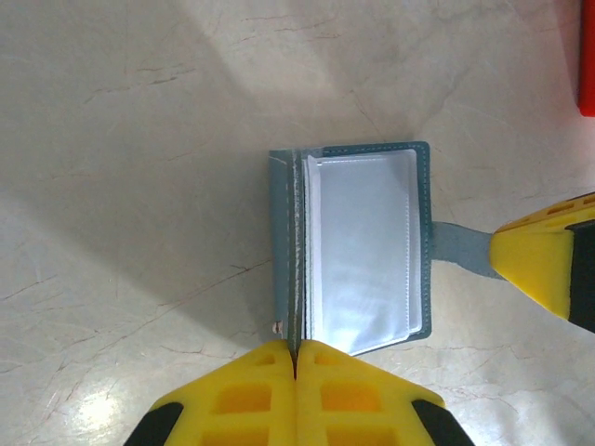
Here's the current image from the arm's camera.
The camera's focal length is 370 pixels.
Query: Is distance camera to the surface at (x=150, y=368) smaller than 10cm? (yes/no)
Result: No.
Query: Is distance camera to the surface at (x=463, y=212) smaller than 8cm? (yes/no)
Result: No.
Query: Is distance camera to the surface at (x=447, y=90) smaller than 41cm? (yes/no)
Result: Yes.
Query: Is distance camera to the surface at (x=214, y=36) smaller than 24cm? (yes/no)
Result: Yes.
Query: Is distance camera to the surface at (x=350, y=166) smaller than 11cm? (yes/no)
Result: No.
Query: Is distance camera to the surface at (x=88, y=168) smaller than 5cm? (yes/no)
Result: No.
